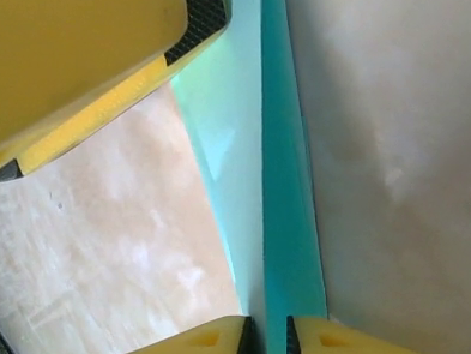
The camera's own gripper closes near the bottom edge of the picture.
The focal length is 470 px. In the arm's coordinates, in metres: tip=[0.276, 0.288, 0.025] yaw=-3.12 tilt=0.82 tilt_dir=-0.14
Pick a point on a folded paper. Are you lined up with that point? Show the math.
Folded paper: pixel (285, 203)
Where the gripper would land if it went straight down: (275, 335)
Gap right in the picture ~ -0.005 m (measured parallel to the ground, though from here the point appears right of the landing spot)
Gap up in the picture ~ 0.025 m
Picture right, in the arm's axes = (cos(yaw), sin(yaw)) = (cos(-3.12), sin(-3.12)) = (-1.000, -0.022)
Picture up, in the arm's axes = (-sin(yaw), cos(yaw)) = (0.022, -1.000)
Move = gap right * picture right + gap up * picture up = -0.005 * (-1.000, -0.022) + 0.025 * (0.022, -1.000) = (0.006, -0.025) m
Goal = tip + move = (0.276, 0.288) + (0.006, -0.025) = (0.282, 0.263) m
Distance to move = sqrt(0.006**2 + (-0.025)**2) = 0.026 m
Lined up (within 0.02 m)? 0.026 >= 0.02, so no
